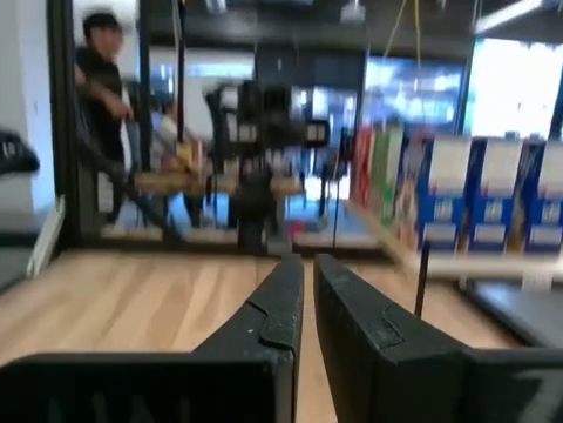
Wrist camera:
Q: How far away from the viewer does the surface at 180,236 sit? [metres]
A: around 0.763 metres
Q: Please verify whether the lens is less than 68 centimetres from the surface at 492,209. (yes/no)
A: yes
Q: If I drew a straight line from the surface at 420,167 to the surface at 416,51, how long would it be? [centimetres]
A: around 447.5 centimetres
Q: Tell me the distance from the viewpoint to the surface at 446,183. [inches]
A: around 14.5 inches
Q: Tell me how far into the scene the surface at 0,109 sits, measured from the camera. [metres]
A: around 3.556 metres
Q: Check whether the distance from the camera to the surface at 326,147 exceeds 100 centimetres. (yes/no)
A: no
